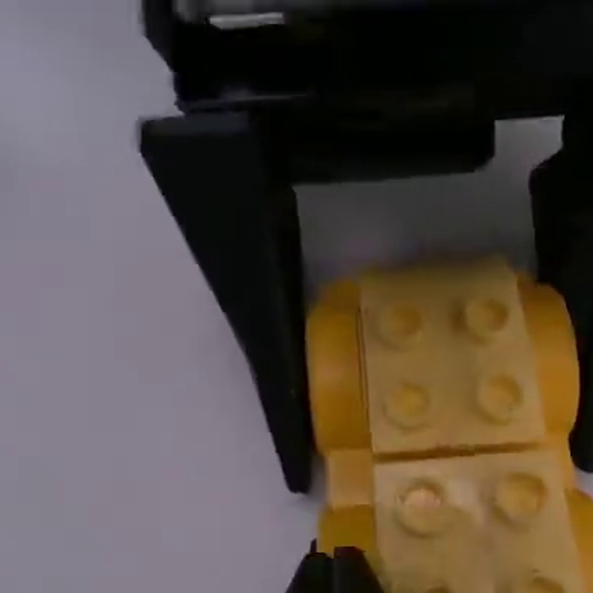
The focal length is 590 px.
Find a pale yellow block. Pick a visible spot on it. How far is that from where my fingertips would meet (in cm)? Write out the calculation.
Where the fingertips would meet: pixel (336, 583), depth ≈ 9.5 cm
Pale yellow block: pixel (445, 341), depth ≈ 11.3 cm
Ahead = object depth − fingertip depth = 11.3 − 9.5 = 1.8 cm
Right of the fingertips ≈ 2.1 cm
Down from the fingertips ≈ -4.0 cm
Total distance = √(ahead² + right² + down²) = √(1.8² + 2.1² + (-4.0)²) = 4.9 cm
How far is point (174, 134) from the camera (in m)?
0.095
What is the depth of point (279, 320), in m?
0.113
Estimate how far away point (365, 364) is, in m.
0.114
